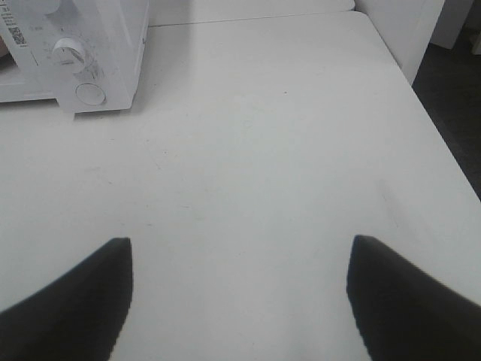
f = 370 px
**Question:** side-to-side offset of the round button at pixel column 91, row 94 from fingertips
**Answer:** Left 7.3 inches

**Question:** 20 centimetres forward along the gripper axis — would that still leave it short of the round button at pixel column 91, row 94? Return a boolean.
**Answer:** True

